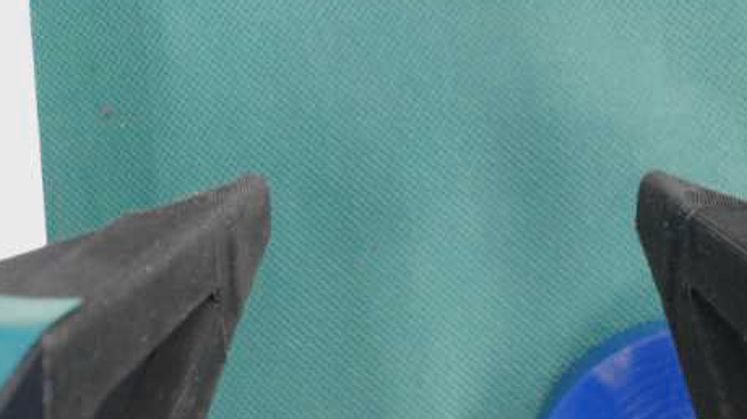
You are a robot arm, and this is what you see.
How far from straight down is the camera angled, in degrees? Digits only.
5
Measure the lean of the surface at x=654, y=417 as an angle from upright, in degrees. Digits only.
87
